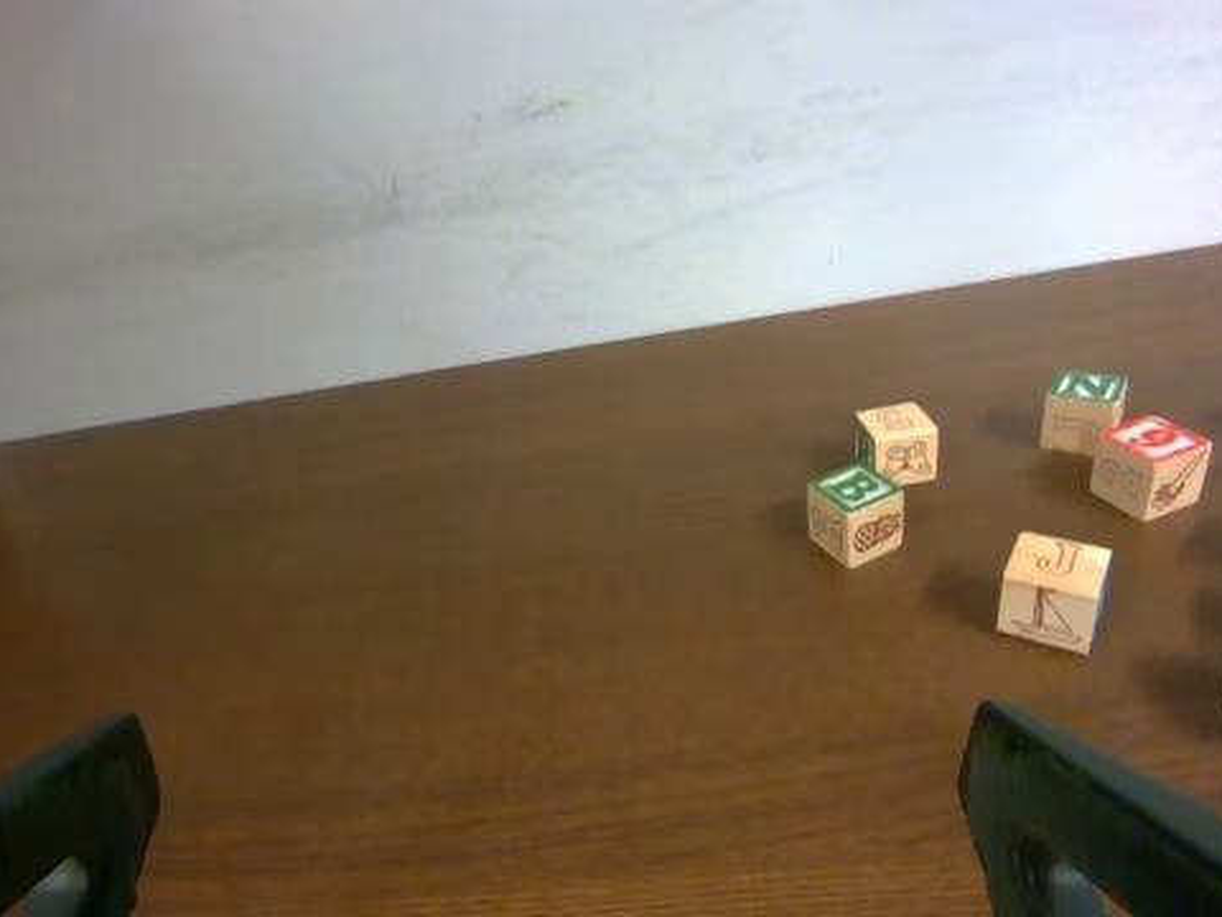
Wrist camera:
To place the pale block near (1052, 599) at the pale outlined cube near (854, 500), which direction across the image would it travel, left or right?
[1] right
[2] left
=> [2]
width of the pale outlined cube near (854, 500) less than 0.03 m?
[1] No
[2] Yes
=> [1]
